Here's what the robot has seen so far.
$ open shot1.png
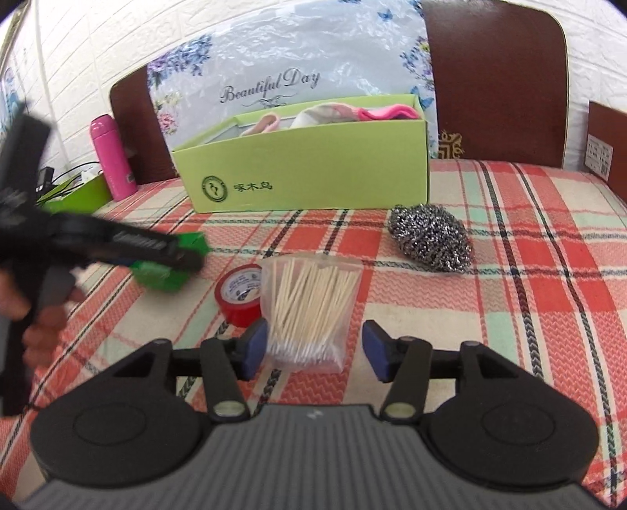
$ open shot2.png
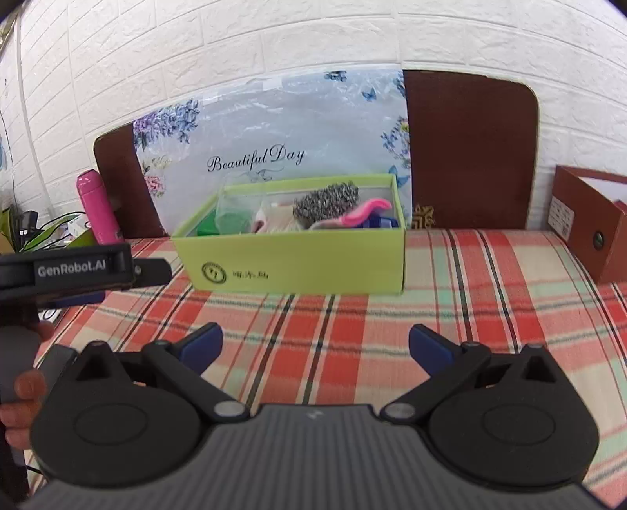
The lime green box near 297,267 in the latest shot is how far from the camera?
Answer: Measured from the camera, the lime green box near 297,267 in the latest shot is 32.4 cm away.
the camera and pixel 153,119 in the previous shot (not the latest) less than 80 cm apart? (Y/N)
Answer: Y
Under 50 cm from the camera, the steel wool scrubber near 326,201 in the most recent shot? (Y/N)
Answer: Y
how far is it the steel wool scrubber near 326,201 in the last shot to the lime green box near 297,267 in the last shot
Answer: The distance of the steel wool scrubber near 326,201 in the last shot from the lime green box near 297,267 in the last shot is about 8.1 cm.
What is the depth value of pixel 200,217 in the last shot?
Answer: In camera coordinates, pixel 200,217 in the last shot has a depth of 39.5 cm.
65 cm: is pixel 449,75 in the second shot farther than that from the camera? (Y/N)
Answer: N
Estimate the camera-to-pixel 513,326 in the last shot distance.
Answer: Pixel 513,326 in the last shot appears at a camera distance of 25.3 cm.
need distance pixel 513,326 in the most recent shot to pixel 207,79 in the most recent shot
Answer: Measured point to point, pixel 513,326 in the most recent shot and pixel 207,79 in the most recent shot are 55.6 cm apart.
